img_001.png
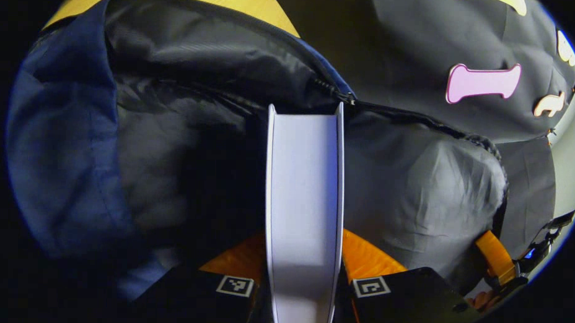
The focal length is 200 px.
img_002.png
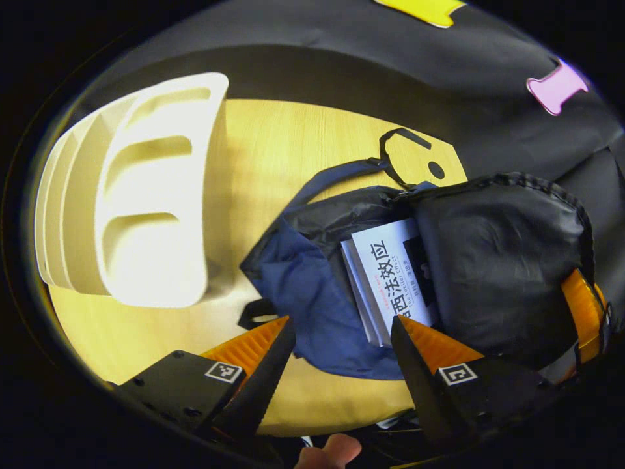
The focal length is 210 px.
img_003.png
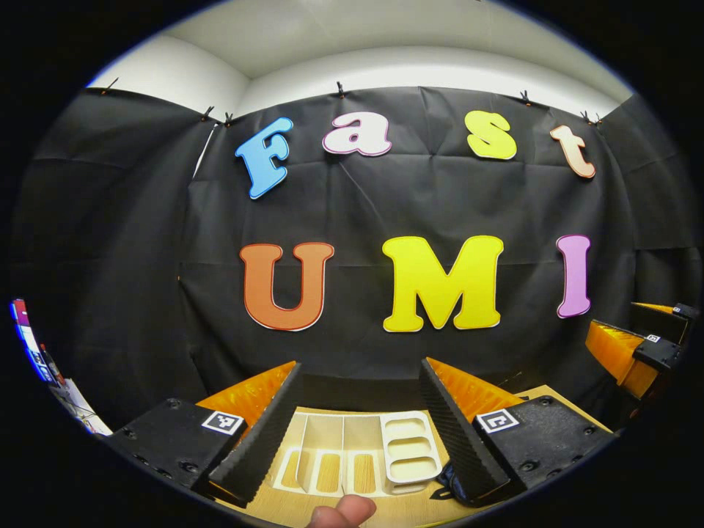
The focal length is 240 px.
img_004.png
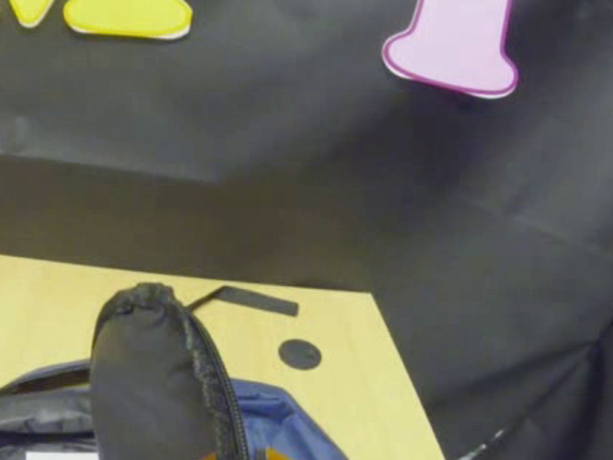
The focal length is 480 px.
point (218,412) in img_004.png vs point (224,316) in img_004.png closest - Point (218,412) in img_004.png
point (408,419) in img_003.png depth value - 14 in
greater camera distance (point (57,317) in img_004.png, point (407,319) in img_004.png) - Point (407,319) in img_004.png
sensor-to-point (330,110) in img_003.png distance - 26 in
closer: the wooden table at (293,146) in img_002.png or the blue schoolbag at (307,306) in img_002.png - The blue schoolbag
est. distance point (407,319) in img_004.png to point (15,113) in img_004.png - 25 in
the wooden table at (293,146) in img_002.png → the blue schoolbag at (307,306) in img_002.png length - 11 in
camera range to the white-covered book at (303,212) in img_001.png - 4 in
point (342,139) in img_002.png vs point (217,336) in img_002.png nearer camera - Point (217,336) in img_002.png
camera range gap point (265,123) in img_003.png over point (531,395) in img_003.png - 8 in
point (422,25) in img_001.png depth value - 8 in
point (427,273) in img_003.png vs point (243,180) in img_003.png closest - Point (427,273) in img_003.png
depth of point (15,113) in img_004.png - 20 in
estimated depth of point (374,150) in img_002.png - 15 in
